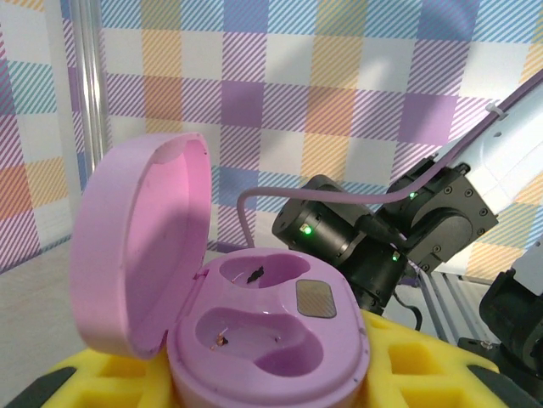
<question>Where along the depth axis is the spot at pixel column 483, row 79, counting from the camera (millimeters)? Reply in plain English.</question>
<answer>Seen from the camera, the spot at pixel column 483, row 79 lies at a depth of 565 millimetres.</answer>
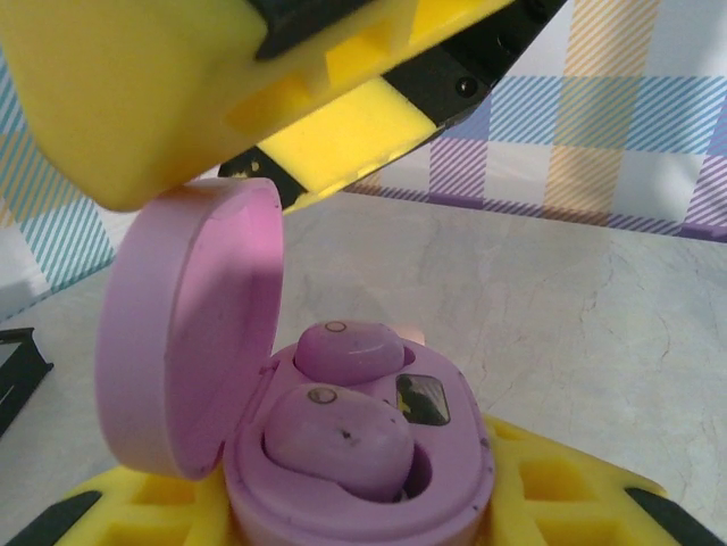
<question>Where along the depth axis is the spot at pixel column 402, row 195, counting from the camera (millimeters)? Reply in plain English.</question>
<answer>Seen from the camera, the spot at pixel column 402, row 195 lies at a depth of 756 millimetres.</answer>
